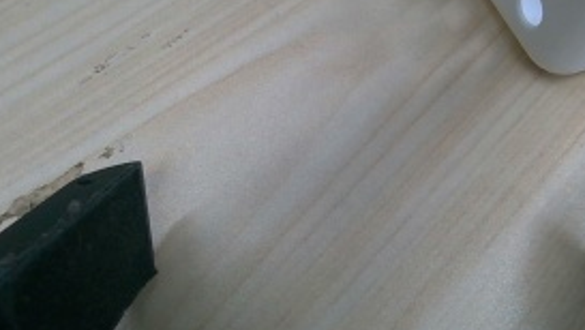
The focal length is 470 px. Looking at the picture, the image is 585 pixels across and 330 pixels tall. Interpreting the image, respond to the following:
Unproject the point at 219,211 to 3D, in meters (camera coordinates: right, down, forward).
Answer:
(-0.016, 0.010, 0.104)

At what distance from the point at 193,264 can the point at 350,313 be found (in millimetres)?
34

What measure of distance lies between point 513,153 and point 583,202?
0.060 feet

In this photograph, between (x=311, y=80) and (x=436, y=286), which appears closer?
(x=436, y=286)

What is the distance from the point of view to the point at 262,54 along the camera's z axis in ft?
0.40

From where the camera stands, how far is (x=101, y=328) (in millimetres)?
74

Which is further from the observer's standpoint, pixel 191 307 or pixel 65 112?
pixel 65 112

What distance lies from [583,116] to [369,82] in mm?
53

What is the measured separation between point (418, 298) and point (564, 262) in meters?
0.03

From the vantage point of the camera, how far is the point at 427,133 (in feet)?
0.35

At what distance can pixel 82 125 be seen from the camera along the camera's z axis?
0.12 m

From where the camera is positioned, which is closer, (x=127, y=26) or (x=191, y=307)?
(x=191, y=307)

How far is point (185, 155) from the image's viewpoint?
0.11m

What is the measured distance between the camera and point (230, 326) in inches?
3.70

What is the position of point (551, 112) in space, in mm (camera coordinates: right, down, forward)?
(63, -13, 108)

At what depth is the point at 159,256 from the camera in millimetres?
101

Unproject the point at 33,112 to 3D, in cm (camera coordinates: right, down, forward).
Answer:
(-6.3, -1.3, 11.9)

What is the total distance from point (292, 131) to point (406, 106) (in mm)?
28

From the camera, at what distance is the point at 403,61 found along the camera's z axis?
0.12 m

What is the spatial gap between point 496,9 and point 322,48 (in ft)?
0.16

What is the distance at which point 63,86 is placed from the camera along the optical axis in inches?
4.79
